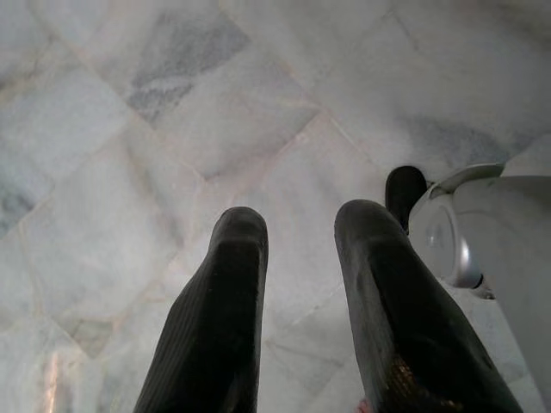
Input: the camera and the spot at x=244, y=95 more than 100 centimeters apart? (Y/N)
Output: N
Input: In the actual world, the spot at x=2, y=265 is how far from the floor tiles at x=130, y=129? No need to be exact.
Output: 42 centimeters
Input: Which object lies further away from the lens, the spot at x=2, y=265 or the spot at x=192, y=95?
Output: the spot at x=2, y=265
